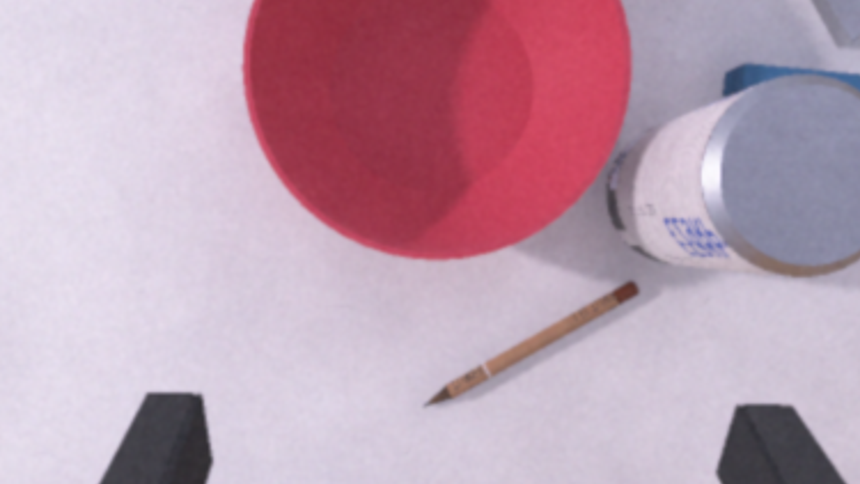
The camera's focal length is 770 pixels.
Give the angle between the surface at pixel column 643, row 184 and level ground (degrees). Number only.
90
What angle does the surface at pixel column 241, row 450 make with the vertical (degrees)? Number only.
90
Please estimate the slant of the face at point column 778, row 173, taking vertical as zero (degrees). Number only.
90
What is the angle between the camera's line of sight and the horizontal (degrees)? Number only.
87
